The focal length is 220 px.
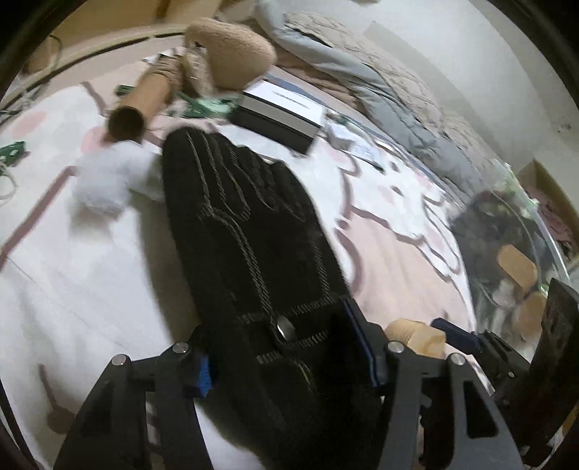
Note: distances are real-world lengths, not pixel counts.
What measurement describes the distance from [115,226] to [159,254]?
3.9 centimetres

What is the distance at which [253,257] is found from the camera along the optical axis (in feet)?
0.35

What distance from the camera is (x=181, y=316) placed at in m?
0.11

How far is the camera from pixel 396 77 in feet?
1.71

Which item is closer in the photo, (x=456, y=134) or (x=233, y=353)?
(x=233, y=353)

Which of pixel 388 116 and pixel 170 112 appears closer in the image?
pixel 170 112

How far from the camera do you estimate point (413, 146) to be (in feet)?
2.04

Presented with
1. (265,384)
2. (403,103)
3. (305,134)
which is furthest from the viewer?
(403,103)

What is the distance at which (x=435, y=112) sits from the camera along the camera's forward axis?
570 mm

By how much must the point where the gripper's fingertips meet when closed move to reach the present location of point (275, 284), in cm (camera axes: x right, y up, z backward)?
(-0.5, 1.7, 2.2)

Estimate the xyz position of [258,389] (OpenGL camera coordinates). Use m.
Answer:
(-0.012, -0.058, -0.077)

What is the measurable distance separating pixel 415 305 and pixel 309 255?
150 mm

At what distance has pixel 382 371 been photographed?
0.07 meters

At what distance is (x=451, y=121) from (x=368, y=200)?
2.789ft

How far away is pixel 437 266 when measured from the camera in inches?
10.63

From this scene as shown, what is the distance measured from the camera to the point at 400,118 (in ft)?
1.88

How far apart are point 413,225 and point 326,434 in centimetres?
30.0

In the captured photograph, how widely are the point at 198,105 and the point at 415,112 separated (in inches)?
28.31

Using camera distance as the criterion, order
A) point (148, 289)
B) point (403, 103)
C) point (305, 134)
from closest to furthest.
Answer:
point (148, 289)
point (305, 134)
point (403, 103)

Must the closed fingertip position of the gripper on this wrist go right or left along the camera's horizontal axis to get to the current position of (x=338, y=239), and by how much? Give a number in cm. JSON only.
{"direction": "right", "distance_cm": 4.8}

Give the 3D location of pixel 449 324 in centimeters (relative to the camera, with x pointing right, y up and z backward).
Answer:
(15.1, -7.1, -15.7)

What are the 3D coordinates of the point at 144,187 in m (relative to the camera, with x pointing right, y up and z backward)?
(-0.096, 0.041, -0.123)

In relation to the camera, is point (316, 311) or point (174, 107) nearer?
point (316, 311)

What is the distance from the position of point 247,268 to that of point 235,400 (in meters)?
0.06

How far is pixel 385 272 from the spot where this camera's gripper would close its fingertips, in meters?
0.12

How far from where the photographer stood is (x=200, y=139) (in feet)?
0.38

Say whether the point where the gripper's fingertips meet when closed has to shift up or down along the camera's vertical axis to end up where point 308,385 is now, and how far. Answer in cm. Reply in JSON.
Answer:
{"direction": "down", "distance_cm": 2.9}
